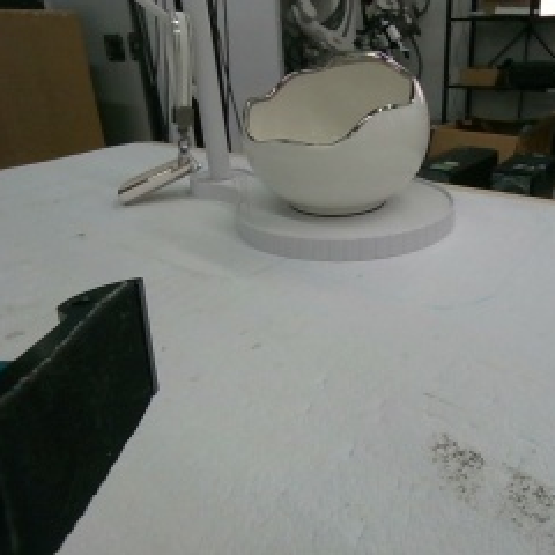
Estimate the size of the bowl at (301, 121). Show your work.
Real size ≈ 12.5 cm
Opposite edges: (252, 170), (426, 107)
Size in pixels = √((426 - 252)² + (170 - 107)²) = 185 px
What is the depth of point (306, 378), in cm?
21.6
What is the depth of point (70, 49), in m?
1.620
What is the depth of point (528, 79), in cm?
257.4
